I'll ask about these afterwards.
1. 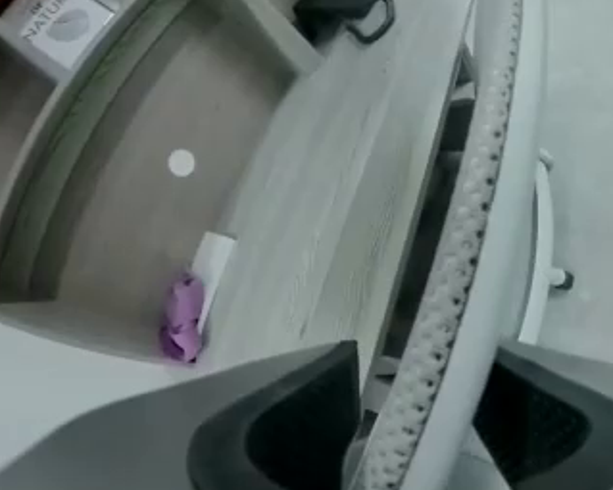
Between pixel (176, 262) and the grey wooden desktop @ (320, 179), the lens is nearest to the grey wooden desktop @ (320, 179).
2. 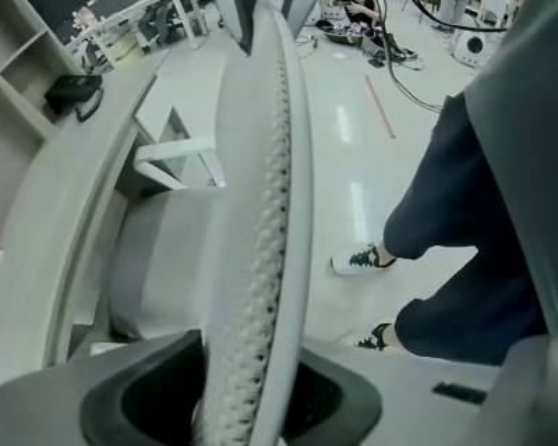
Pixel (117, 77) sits 49.1 centimetres from the camera.
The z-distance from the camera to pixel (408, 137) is 123.2 centimetres.
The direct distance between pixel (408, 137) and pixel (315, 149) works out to 60.8 centimetres.
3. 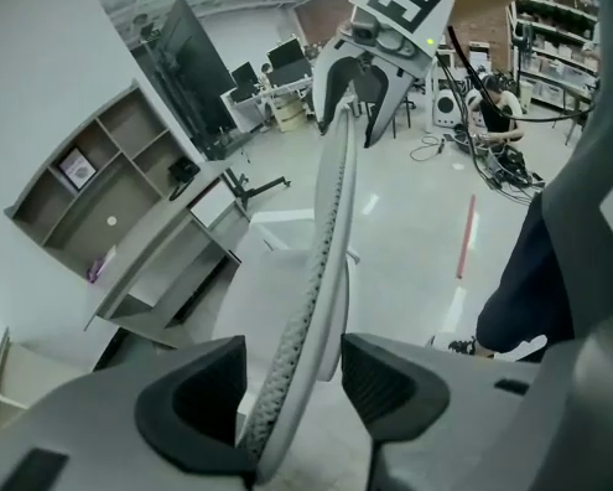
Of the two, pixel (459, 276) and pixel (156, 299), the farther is pixel (156, 299).
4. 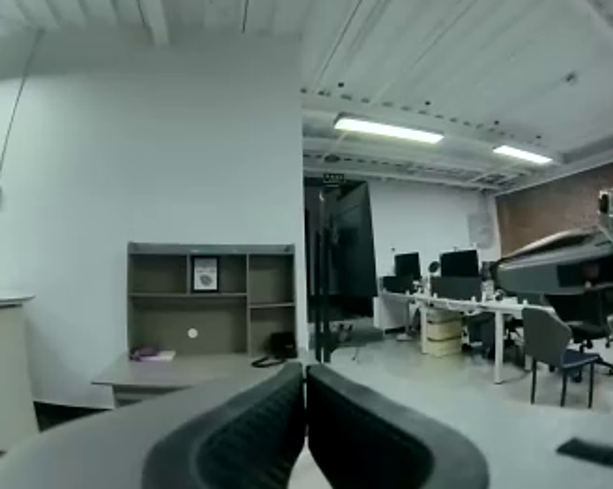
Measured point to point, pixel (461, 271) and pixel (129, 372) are 307.3 centimetres apart.
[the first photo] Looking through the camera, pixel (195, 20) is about 50.3 centimetres away.
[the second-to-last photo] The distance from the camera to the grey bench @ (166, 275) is 101.9 centimetres.
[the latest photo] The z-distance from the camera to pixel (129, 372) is 108.6 centimetres.
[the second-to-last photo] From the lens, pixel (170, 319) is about 92.4 centimetres away.
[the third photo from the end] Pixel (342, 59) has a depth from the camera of 161.4 centimetres.
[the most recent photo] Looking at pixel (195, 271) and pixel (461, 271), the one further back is pixel (461, 271).
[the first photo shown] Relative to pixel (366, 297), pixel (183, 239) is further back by 31.0 centimetres.
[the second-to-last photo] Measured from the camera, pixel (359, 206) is 135.1 centimetres away.
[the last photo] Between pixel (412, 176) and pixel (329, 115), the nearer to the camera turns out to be pixel (329, 115).
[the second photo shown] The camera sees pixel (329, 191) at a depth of 109.4 centimetres.
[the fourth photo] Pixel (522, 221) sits 453.9 centimetres from the camera.
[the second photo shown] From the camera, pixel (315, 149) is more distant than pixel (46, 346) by 102.7 centimetres.
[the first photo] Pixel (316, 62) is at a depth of 57.0 centimetres.
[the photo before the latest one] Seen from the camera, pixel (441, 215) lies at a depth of 107.7 centimetres.
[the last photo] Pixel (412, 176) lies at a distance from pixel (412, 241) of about 104.9 centimetres.
